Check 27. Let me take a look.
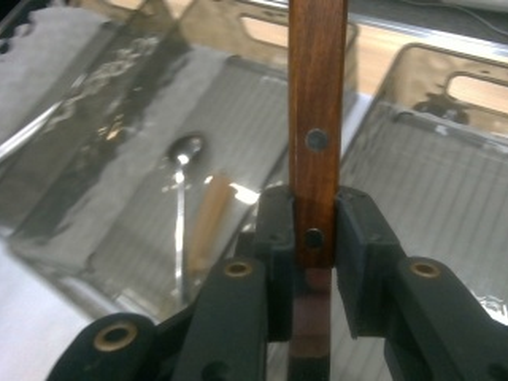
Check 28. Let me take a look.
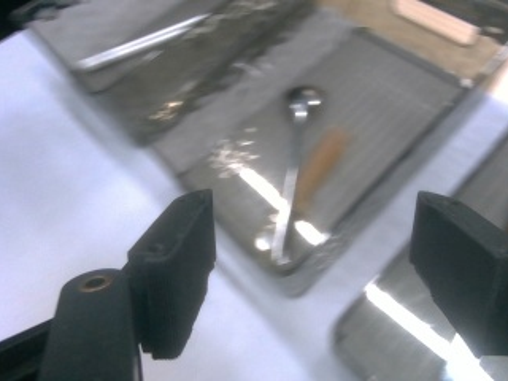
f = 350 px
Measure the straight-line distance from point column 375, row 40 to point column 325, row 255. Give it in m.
About 0.237 m
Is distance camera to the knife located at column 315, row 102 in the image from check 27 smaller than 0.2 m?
Yes
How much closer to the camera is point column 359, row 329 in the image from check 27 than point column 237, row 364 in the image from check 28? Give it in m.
0.162 m
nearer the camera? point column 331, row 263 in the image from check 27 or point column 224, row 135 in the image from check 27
Point column 331, row 263 in the image from check 27
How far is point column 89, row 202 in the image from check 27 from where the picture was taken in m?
About 0.300 m
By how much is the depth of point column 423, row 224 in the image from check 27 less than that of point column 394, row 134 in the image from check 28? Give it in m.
0.043 m
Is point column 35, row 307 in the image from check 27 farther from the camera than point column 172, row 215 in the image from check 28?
Yes
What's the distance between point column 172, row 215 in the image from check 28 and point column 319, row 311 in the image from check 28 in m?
About 0.184 m
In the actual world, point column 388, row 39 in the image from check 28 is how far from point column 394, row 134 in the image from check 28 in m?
About 0.120 m
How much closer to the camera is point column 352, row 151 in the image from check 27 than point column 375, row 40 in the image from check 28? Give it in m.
0.136 m
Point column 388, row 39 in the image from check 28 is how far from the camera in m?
About 0.345 m
